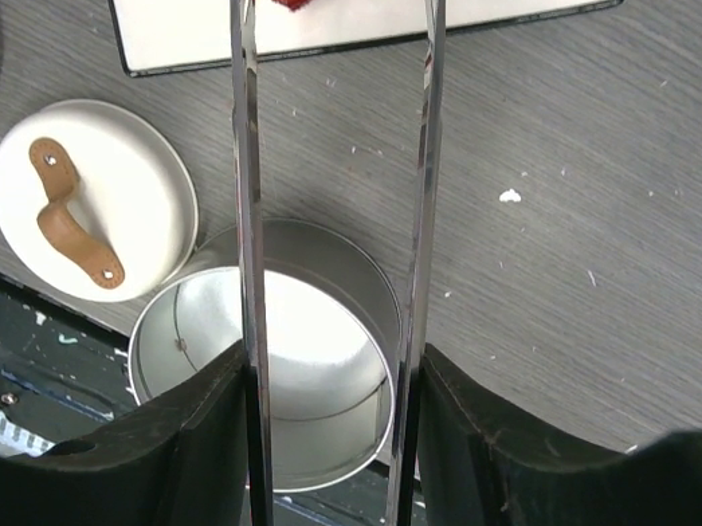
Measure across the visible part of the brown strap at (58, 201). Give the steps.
Real size ≈ 7.7 cm
Edge pixels: (32, 145), (98, 284)
Size in the image = sqrt((98 - 32)^2 + (284 - 145)^2) = 154 px
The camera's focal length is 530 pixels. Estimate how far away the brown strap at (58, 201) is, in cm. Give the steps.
Distance = focal length * real size / size in the image = 530 * 7.7 / 154 = 26.5 cm
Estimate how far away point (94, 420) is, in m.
0.36
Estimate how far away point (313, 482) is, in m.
0.29
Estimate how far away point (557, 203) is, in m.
0.27
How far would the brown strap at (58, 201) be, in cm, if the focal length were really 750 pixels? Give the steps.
Distance = focal length * real size / size in the image = 750 * 7.7 / 154 = 37.5 cm
